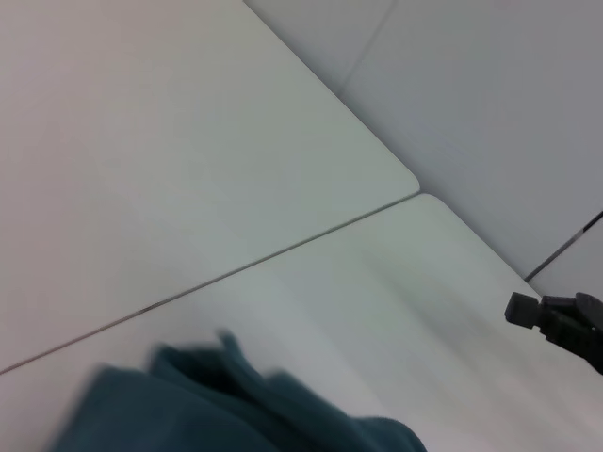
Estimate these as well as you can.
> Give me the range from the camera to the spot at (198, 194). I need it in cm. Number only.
58.8
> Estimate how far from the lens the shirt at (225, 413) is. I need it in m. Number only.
0.424
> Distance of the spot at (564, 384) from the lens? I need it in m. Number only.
0.642
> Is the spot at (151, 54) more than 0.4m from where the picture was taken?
Yep
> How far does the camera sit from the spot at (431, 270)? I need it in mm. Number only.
676
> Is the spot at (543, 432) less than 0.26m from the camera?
Nope
